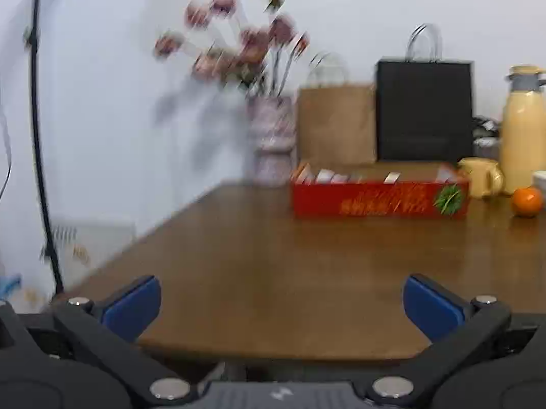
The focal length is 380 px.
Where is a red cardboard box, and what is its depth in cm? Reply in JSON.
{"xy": [426, 187], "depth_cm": 65.1}
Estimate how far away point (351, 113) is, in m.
0.991
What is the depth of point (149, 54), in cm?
111.2
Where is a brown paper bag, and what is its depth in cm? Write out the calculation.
Pixel: (335, 116)
Endpoints: (297, 114), (375, 113)
Size in pixels = √((375 − 297)² + (114 − 113)²) = 78 px
Actual size ≈ 21.4 cm
Depth = focal length × actual size / size in pixels = 380 × 21.4 / 78 = 104.3 cm
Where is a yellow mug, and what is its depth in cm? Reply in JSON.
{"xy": [485, 176], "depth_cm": 78.7}
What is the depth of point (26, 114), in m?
1.226
